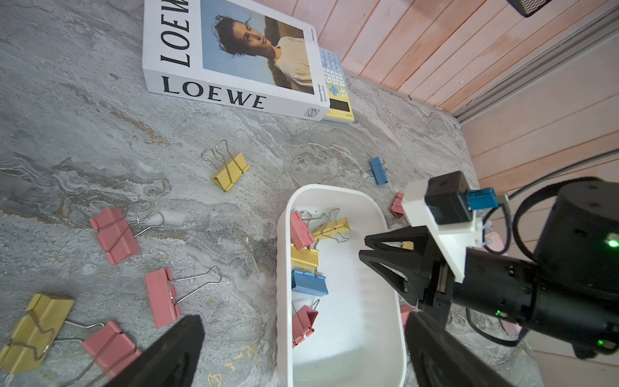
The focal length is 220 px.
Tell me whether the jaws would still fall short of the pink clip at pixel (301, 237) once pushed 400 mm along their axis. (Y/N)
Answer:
N
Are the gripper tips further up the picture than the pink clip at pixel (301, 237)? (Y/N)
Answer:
N.
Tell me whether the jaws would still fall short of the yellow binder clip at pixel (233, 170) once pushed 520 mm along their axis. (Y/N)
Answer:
N
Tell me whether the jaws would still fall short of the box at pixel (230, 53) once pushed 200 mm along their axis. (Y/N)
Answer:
Y
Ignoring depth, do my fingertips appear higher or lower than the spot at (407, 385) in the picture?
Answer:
In the picture, the fingertips appear higher than the spot at (407, 385).
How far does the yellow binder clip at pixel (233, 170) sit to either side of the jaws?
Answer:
9.5 cm to the left or so.
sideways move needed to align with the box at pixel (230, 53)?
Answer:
Around 10.5 cm to the left.
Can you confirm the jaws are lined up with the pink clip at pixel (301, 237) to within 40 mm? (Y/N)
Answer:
N
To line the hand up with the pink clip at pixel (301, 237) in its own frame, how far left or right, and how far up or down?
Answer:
It's 0.3 cm to the left and 9.0 cm down.
